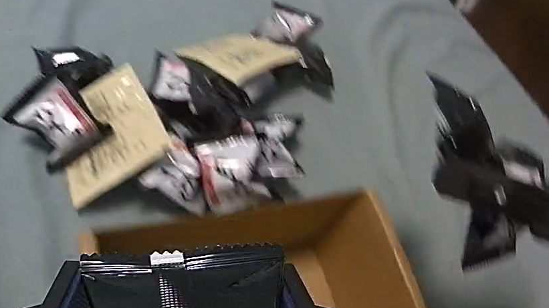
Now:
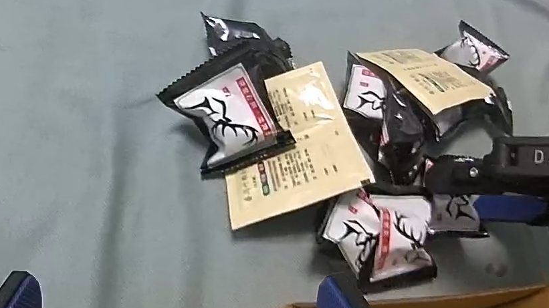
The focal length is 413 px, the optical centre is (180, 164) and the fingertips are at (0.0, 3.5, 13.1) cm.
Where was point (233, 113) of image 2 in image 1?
[58, 118]
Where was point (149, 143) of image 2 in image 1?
[5, 157]
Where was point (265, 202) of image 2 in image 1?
[95, 183]
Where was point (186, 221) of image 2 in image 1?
[41, 210]
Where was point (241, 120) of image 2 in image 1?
[65, 123]
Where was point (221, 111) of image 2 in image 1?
[49, 119]
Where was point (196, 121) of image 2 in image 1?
[36, 131]
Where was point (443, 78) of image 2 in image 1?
[249, 54]
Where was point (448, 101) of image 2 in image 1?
[252, 72]
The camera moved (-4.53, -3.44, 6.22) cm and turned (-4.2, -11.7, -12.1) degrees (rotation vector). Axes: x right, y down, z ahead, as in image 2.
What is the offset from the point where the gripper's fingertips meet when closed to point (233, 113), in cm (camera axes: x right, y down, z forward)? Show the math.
In image 1: (58, 118)
Lens distortion: too large to triangulate
Depth by eye ≈ 22.2 cm
Right of the camera = (x − centre x) × depth ÷ focal length = (233 − 180) × 22.2 ÷ 413 = 2.8 cm
Down from the camera = (y − centre y) × depth ÷ focal length = (113 − 164) × 22.2 ÷ 413 = -2.7 cm
From the fingertips = (right, down, depth) − fingertips = (2.8, -2.7, 22.2) − (0.0, 3.5, 13.1) = (2.8, -6.2, 9.1) cm
Would the fingertips close on that exact spot? no
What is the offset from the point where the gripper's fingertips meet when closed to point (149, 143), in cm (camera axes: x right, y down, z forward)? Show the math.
In image 1: (5, 157)
Lens distortion: too large to triangulate
Depth by eye ≈ 24.5 cm
Right of the camera = (x − centre x) × depth ÷ focal length = (149 − 180) × 24.5 ÷ 413 = -1.8 cm
Down from the camera = (y − centre y) × depth ÷ focal length = (143 − 164) × 24.5 ÷ 413 = -1.2 cm
From the fingertips = (right, down, depth) − fingertips = (-1.8, -1.2, 24.5) − (0.0, 3.5, 13.1) = (-1.8, -4.7, 11.4) cm
Would the fingertips close on that exact spot? no
